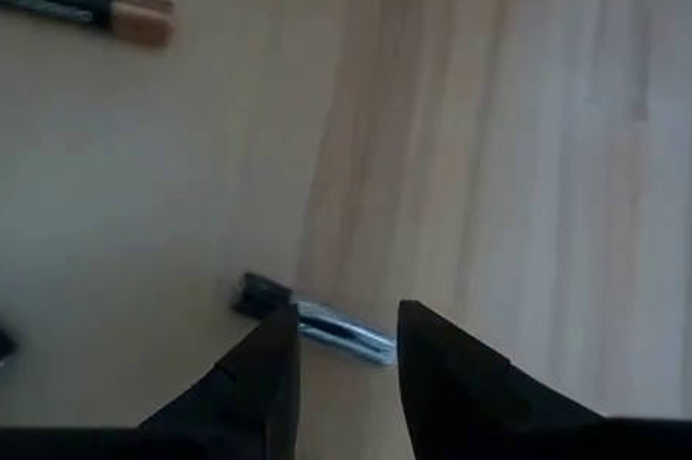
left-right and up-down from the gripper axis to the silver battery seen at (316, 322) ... 0.1in to the left, then 0.3in down
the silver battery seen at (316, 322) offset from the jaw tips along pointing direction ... 0.5in
